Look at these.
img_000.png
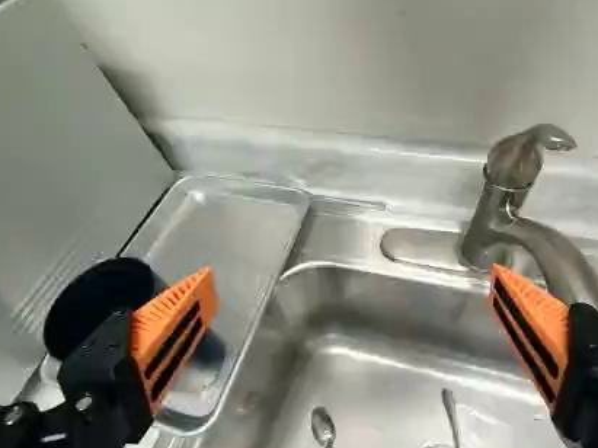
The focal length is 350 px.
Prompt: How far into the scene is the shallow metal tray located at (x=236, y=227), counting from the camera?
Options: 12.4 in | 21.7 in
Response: 21.7 in

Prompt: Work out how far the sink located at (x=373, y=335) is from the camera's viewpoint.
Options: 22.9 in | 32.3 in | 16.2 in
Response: 22.9 in

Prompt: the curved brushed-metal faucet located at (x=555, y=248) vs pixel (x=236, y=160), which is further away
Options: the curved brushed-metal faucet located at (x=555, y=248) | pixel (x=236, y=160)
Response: pixel (x=236, y=160)

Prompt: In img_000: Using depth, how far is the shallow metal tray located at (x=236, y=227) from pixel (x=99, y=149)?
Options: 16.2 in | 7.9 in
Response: 7.9 in

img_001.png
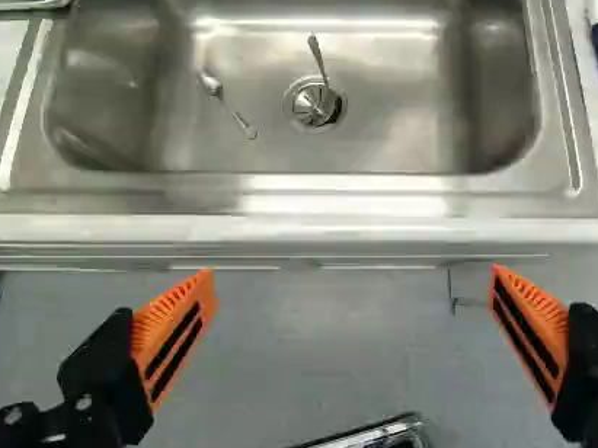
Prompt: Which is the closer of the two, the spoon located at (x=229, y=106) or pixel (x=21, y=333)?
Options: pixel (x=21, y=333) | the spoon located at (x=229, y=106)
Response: the spoon located at (x=229, y=106)

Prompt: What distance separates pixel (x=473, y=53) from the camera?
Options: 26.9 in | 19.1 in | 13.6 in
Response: 19.1 in

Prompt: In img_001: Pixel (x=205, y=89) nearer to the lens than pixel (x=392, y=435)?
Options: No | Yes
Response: Yes

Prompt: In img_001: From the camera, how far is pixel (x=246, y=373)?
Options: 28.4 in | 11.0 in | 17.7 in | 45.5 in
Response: 45.5 in

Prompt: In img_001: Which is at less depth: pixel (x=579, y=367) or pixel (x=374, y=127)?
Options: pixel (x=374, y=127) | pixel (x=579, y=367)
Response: pixel (x=579, y=367)

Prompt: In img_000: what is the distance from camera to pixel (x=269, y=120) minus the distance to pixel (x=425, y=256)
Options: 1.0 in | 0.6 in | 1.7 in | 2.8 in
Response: 2.8 in

